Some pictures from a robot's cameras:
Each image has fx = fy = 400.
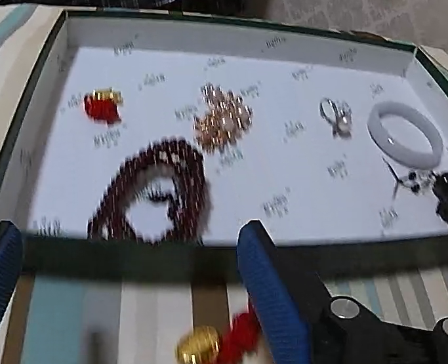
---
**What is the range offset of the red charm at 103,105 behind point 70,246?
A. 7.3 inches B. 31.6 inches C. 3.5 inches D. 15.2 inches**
C

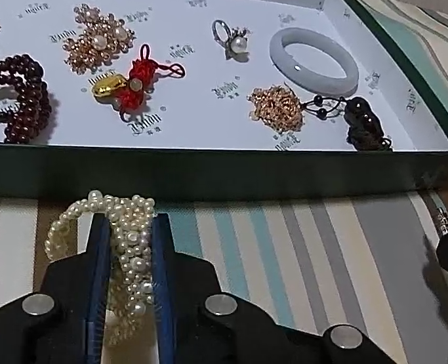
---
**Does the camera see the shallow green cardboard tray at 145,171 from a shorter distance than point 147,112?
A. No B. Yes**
B

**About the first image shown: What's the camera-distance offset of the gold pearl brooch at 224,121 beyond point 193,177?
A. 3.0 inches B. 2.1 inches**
B

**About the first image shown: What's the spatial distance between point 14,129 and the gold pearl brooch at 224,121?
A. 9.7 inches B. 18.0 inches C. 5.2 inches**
C

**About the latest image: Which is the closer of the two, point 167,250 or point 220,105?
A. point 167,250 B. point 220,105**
A

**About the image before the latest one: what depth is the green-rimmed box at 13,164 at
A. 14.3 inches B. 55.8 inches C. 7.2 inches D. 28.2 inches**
C

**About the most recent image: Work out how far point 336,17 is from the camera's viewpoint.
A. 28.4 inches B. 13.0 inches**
B

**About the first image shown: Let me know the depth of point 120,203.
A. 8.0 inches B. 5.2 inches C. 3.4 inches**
A

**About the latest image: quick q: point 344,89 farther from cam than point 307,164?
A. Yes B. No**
A

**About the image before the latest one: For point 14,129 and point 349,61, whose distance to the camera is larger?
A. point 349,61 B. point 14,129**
A

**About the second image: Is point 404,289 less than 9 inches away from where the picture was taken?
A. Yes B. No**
A

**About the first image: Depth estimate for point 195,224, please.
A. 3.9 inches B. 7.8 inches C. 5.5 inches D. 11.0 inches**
B

